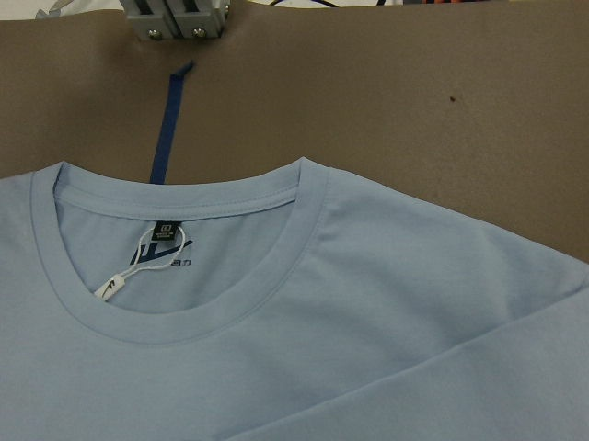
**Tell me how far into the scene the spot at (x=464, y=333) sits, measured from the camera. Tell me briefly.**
8.8 inches or so.

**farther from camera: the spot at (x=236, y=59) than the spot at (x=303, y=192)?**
Yep.

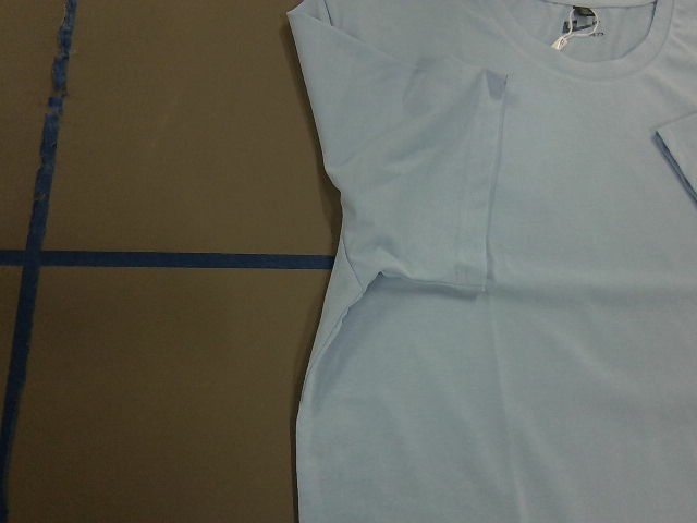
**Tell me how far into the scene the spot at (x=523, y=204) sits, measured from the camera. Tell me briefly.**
15.0 inches or so.

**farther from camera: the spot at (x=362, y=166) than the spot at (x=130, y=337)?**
Yep.

